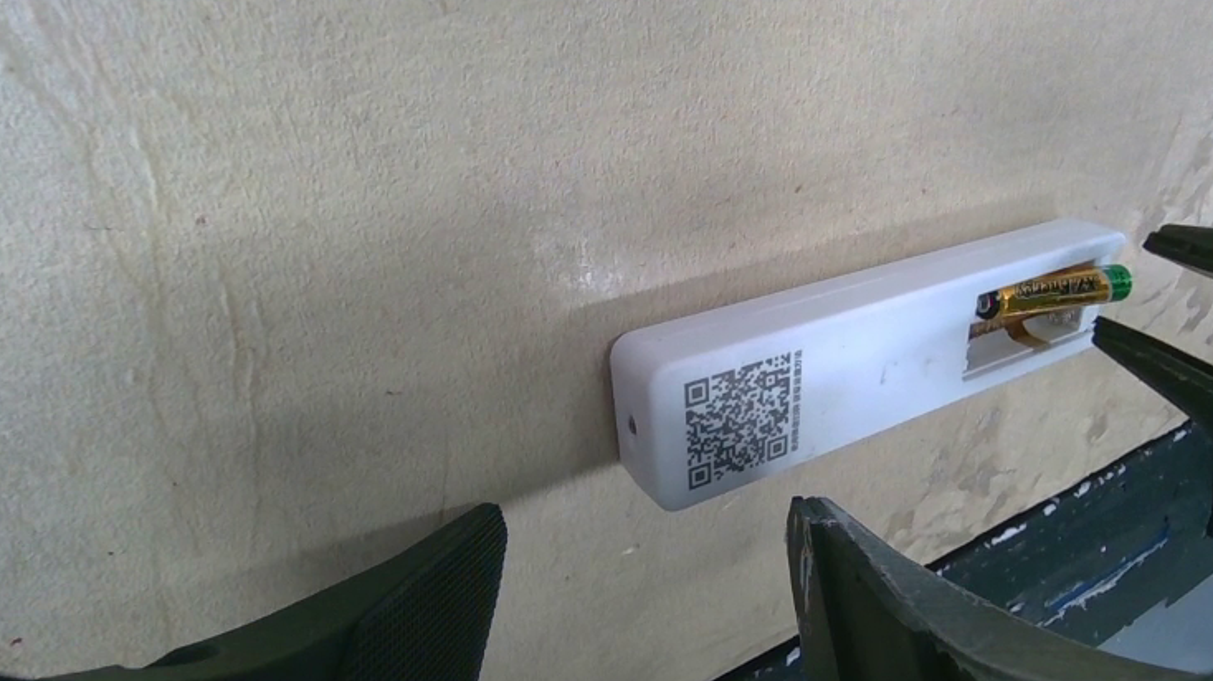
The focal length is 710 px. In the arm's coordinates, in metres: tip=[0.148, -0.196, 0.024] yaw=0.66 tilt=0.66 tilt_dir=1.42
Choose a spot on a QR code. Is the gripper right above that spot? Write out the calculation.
QR code: pixel (742, 400)
Where the gripper would land: (655, 508)
Offset right in the picture ≈ 0.019 m
Offset up in the picture ≈ 0.022 m
Picture right, in the arm's axes = (cos(yaw), sin(yaw)) = (cos(0.66), sin(0.66)) = (0.790, 0.613)
Picture up, in the arm's axes = (-sin(yaw), cos(yaw)) = (-0.613, 0.790)
Move = offset right · picture right + offset up · picture up = 0.019 · (0.790, 0.613) + 0.022 · (-0.613, 0.790) = (0.002, 0.029) m
Target = tip + move = (0.148, -0.196) + (0.002, 0.029) = (0.150, -0.167) m
Distance to move = √(0.002² + 0.029²) = 0.029 m
Lined up (within 0.02 m)? 0.029 ≥ 0.02, so no
